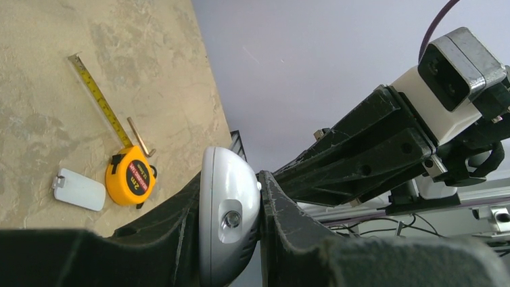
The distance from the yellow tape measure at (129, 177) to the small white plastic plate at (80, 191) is fifty-five millimetres.
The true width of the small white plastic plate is twenty-six millimetres.
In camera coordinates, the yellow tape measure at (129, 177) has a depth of three hundred eleven millimetres.
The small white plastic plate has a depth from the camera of two hundred sixty-one millimetres.
